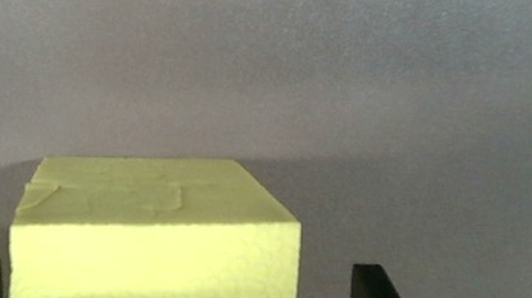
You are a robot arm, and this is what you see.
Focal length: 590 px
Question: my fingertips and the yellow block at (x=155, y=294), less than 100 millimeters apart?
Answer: yep

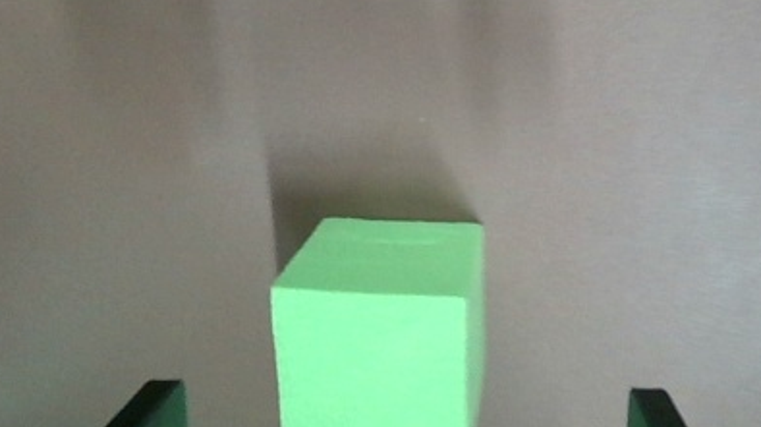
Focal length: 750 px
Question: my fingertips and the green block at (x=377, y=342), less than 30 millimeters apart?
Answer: nope

